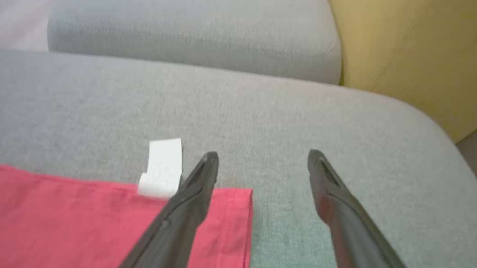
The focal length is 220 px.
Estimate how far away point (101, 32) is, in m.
0.354
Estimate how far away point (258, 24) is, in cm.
38.3
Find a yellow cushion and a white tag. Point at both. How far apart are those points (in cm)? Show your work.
Yellow cushion: at (421, 28), depth ≈ 30.2 cm
White tag: at (162, 166), depth ≈ 17.4 cm
Difference across the image ≈ 35.1 cm
Depth difference = 30.2 - 17.4 = 12.8 cm
Straight-line distance = √(difference across the image² + depth difference²) = √(35.1² + 12.8²) = 37.4 cm
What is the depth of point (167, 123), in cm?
20.3
